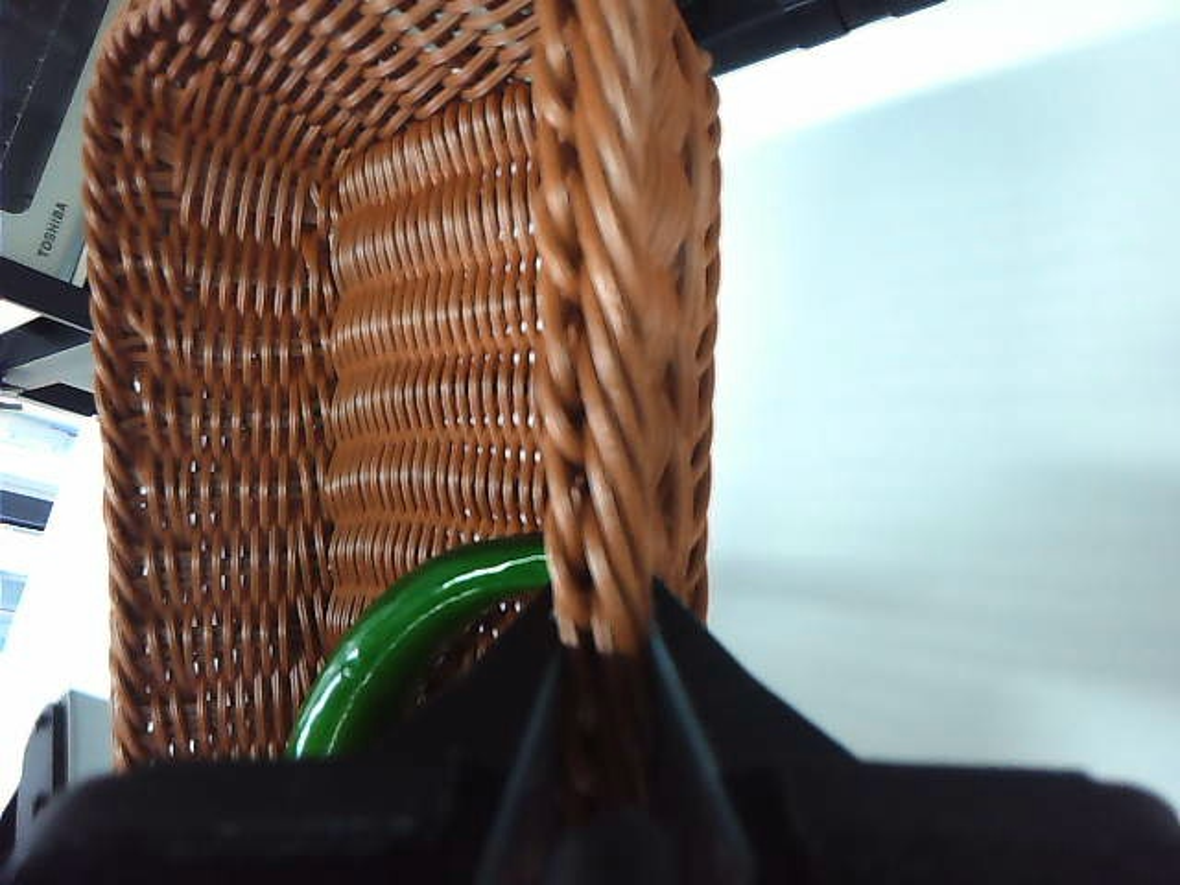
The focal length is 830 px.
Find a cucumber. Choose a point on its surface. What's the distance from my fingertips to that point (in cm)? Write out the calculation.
Where the fingertips would meet: pixel (604, 600), depth ≈ 13.4 cm
Cucumber: pixel (399, 637), depth ≈ 17.7 cm
Ahead = object depth - fingertip depth = 17.7 - 13.4 = 4.3 cm
Right of the fingertips ≈ -4.4 cm
Down from the fingertips ≈ 1.6 cm
Total distance = sqrt(ahead^2 + right^2 + down^2) = sqrt(4.3^2 + (-4.4)^2 + 1.6^2) = 6.4 cm
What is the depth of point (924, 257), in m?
0.340
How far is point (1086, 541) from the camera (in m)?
0.270
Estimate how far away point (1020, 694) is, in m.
0.268
